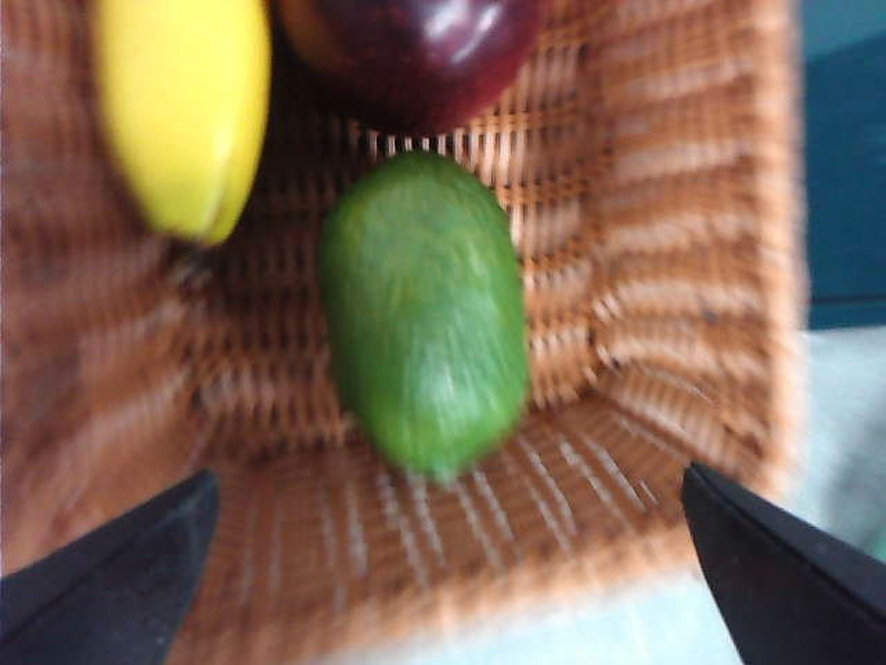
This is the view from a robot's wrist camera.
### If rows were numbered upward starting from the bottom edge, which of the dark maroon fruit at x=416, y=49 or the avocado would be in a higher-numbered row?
the dark maroon fruit

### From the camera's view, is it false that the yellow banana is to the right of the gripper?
yes

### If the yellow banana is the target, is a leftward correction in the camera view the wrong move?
no

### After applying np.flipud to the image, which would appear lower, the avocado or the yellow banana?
the yellow banana

